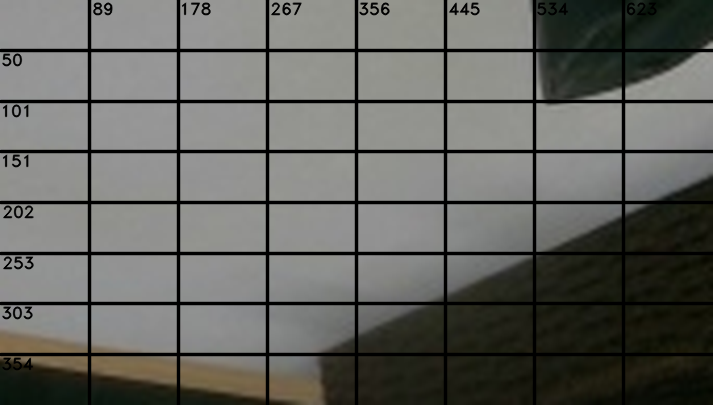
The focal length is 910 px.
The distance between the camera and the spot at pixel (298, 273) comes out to 46.5cm.
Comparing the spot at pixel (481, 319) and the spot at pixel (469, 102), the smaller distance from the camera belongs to the spot at pixel (469, 102).
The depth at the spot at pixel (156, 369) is 60.2cm.
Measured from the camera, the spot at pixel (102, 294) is 45.2cm away.
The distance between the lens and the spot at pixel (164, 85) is 30.5cm.
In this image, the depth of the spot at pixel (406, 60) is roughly 31.7cm.
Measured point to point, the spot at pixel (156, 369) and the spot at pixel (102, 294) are 16.3cm apart.
